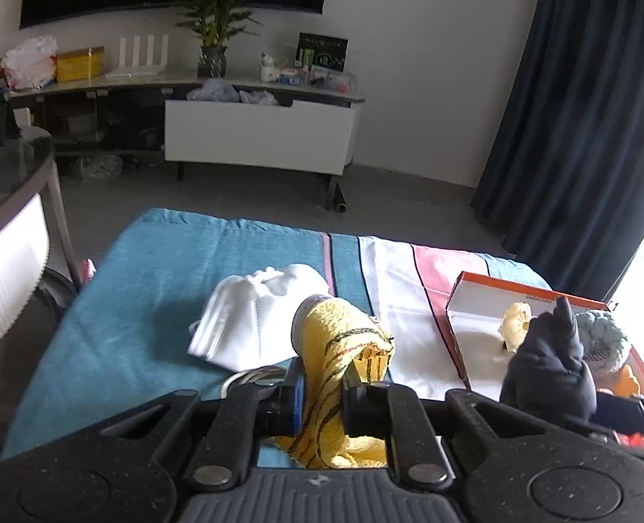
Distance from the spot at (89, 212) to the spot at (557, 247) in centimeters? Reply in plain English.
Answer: The actual distance between the spot at (557, 247) and the spot at (89, 212) is close to 162.0 cm.
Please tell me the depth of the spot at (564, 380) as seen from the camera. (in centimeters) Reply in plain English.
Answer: The range from the camera to the spot at (564, 380) is 12.7 cm.
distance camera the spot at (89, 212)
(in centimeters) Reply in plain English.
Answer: Looking through the camera, the spot at (89, 212) is about 110.3 cm away.
